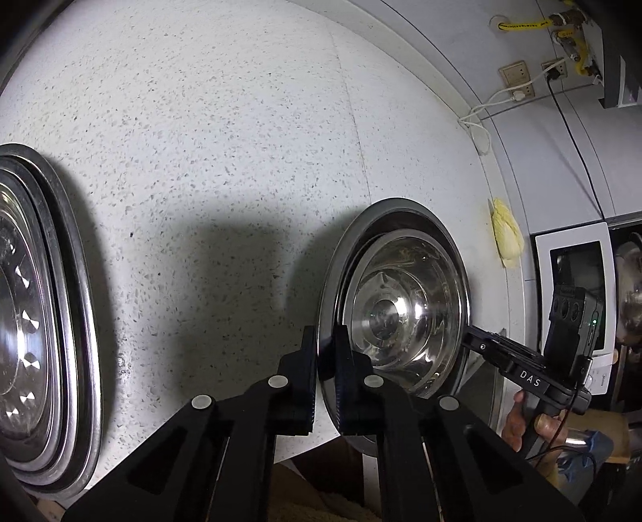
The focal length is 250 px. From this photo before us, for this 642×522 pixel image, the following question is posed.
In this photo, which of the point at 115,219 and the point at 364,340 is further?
the point at 364,340

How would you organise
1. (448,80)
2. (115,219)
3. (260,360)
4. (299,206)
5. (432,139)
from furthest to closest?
1. (448,80)
2. (432,139)
3. (299,206)
4. (260,360)
5. (115,219)

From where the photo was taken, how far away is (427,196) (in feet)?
0.95

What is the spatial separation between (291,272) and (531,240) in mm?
663

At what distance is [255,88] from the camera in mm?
157

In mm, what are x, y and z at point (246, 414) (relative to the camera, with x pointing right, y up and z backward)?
(-22, -42, -61)

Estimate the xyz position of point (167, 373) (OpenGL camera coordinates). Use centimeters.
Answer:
(-8.3, -5.5, -10.6)

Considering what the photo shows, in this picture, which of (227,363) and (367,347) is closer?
(227,363)

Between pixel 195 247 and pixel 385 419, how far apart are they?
0.407 feet

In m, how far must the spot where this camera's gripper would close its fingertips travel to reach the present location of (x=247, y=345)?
0.04

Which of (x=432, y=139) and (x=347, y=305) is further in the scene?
(x=432, y=139)

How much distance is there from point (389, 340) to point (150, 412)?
177 mm

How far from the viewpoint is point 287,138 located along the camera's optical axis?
17.1 cm

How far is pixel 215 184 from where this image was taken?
0.443ft

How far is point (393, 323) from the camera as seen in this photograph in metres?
0.19

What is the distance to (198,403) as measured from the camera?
0.06m

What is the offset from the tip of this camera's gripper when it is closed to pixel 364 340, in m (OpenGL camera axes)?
(0.031, -0.016, -0.044)

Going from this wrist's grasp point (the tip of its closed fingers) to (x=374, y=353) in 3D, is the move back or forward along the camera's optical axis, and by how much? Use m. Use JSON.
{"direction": "forward", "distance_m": 0.049}

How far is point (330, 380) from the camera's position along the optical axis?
0.11m

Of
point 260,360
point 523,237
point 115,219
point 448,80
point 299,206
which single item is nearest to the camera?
point 115,219

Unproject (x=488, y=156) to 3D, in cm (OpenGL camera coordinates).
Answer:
(48.5, 33.3, -54.0)

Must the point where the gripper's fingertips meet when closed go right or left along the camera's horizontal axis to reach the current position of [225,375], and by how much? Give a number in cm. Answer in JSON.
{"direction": "left", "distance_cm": 5.5}

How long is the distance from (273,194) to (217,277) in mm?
67

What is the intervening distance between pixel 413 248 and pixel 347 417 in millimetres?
143

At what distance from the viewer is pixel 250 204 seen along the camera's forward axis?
0.15m

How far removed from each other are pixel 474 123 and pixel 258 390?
0.82 metres

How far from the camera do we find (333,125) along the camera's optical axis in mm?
203
